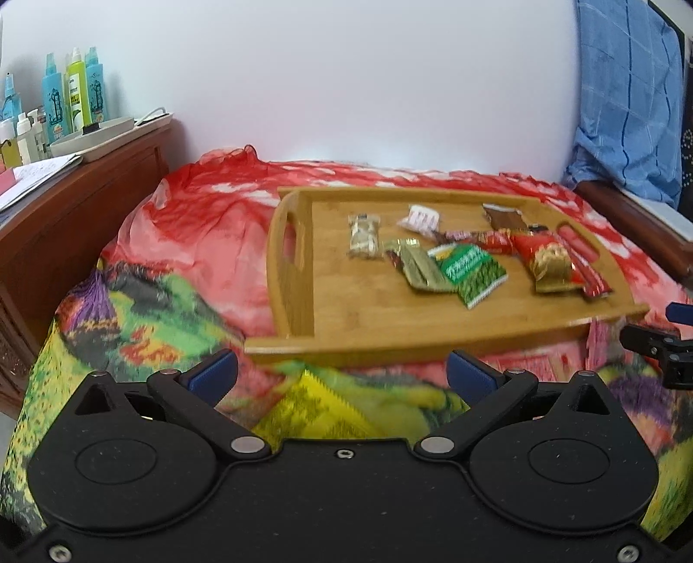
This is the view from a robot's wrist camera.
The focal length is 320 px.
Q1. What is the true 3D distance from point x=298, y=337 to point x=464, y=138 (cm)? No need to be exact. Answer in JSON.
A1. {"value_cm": 63}

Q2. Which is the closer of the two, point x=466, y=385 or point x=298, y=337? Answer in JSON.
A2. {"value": "point x=466, y=385"}

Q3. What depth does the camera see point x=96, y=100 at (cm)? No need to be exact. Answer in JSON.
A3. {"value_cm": 45}

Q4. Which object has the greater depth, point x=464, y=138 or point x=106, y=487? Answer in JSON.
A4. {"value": "point x=464, y=138"}

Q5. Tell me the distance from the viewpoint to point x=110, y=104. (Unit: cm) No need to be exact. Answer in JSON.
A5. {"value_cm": 52}

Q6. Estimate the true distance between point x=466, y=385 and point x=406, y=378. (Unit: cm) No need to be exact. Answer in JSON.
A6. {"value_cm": 9}

